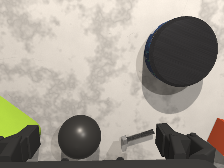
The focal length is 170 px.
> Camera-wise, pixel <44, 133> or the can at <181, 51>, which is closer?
The can at <181, 51>
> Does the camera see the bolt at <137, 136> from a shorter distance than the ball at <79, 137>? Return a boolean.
False
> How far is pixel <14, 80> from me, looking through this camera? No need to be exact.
24 cm
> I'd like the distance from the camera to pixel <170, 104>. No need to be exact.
25 cm
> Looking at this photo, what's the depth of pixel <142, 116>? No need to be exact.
26 cm
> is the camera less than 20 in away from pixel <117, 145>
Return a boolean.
True
